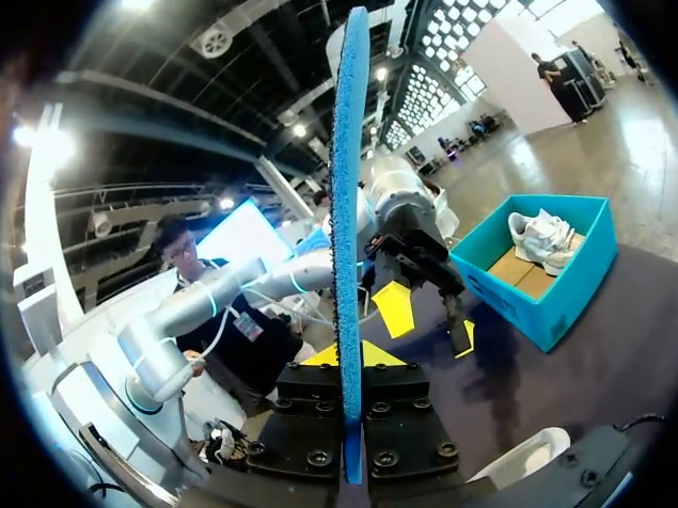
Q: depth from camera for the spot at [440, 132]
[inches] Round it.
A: 248 in.
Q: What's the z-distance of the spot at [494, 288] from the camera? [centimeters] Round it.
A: It's about 36 cm away.
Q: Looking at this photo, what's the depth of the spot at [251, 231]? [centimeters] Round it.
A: About 182 cm.
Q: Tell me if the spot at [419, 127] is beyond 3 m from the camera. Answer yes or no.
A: yes
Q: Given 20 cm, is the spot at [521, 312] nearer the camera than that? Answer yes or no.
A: no
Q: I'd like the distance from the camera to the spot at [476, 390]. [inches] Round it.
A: Somewhere near 12 in.
